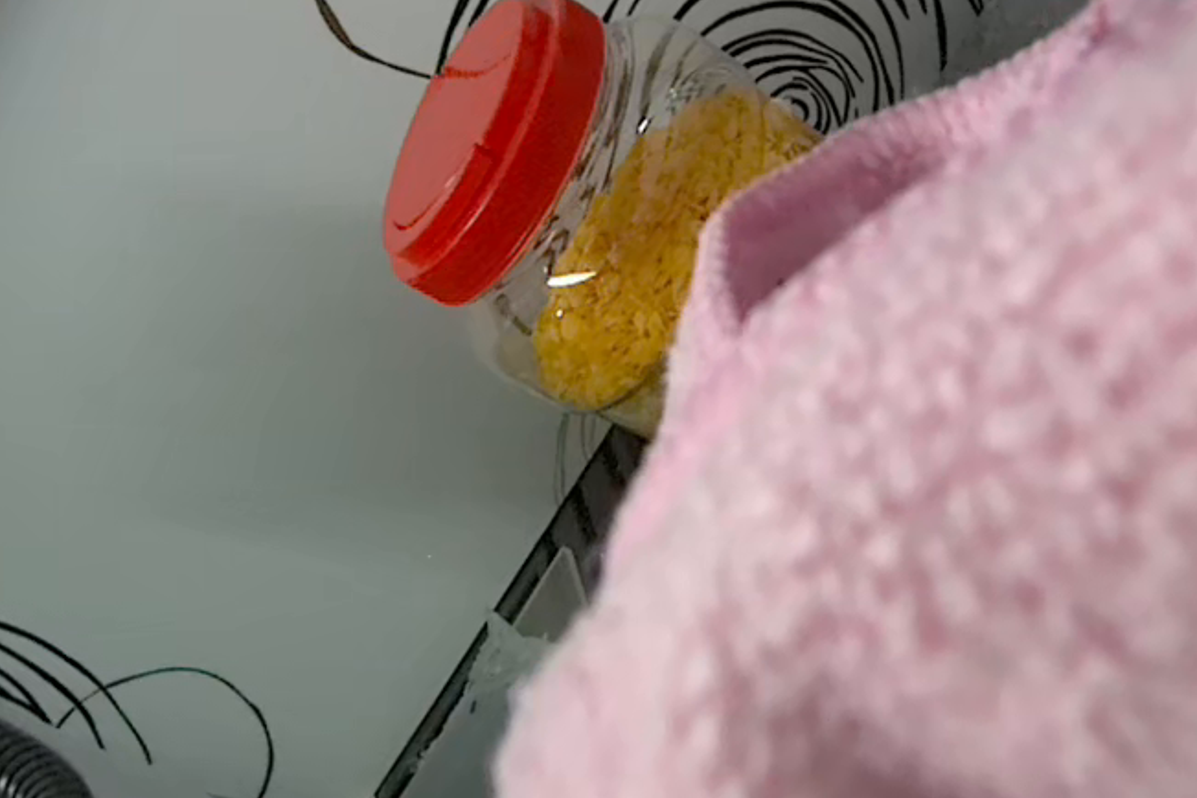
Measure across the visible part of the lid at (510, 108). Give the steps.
Real size ≈ 10.2 cm
Opposite edges: (412, 285), (571, 1)
Apparent size = √((571 − 412)² + (285 − 1)²) = 325 px
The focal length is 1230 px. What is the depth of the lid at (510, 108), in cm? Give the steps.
Depth = focal length × real size / apparent size = 1230 × 10.2 / 325 = 38.6 cm
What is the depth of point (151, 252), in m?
0.565
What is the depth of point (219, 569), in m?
0.634
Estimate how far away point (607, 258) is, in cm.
42.5
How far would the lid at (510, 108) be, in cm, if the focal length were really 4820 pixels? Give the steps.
Depth = focal length × real size / apparent size = 4820 × 10.2 / 325 = 151.3 cm
